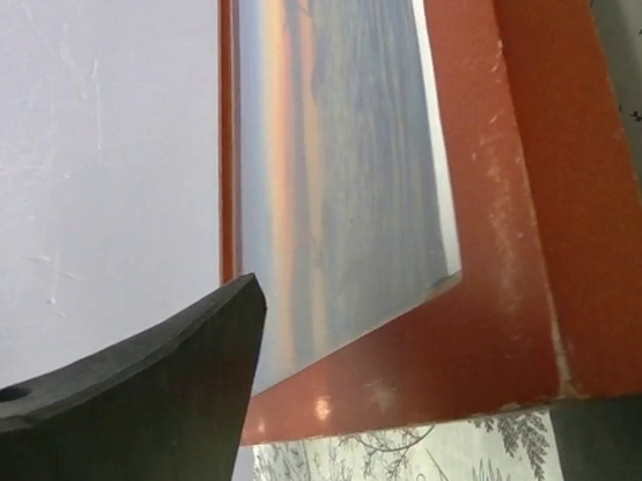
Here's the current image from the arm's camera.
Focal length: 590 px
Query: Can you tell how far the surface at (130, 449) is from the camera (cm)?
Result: 8.4
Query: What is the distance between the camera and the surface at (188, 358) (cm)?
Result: 10.4
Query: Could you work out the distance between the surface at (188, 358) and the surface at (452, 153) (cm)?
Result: 5.7
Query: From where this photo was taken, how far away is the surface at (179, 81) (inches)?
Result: 21.5
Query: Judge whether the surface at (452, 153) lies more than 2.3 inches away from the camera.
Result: Yes
